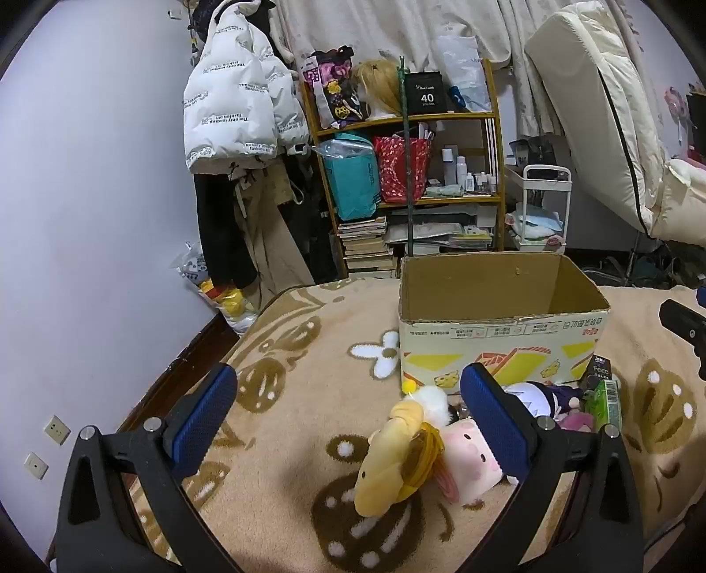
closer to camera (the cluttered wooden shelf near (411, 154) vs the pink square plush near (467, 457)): The pink square plush
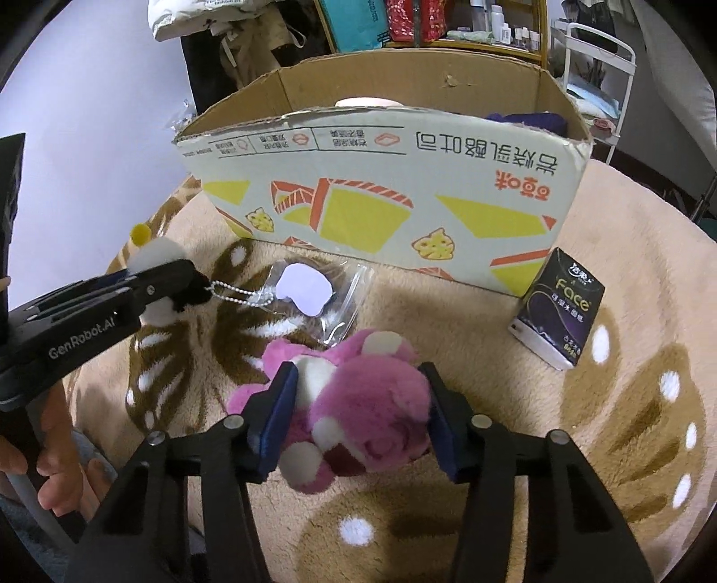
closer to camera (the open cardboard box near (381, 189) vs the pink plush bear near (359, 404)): The pink plush bear
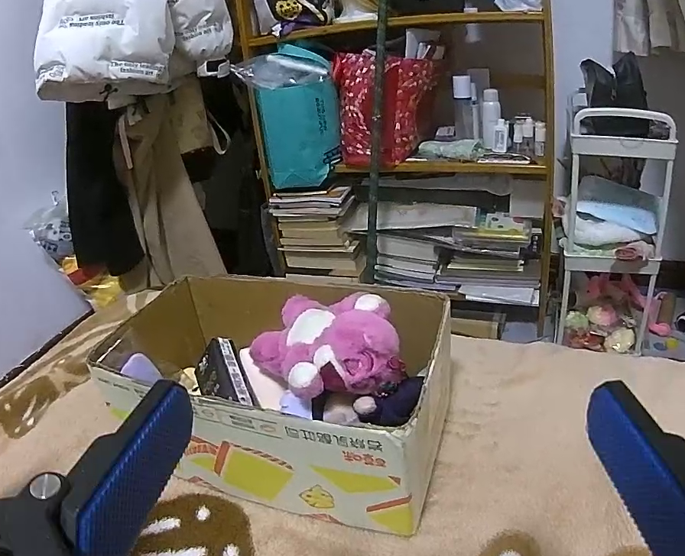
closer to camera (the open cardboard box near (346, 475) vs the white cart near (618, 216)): The open cardboard box
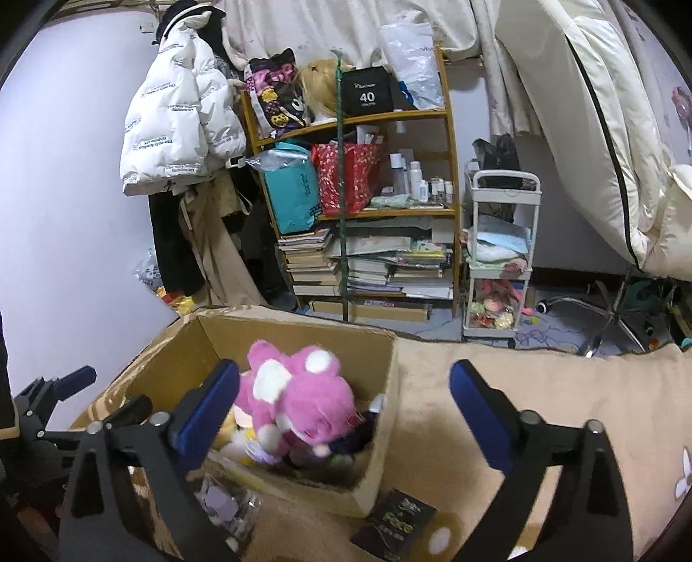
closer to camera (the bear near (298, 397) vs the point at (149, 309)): The bear near (298, 397)
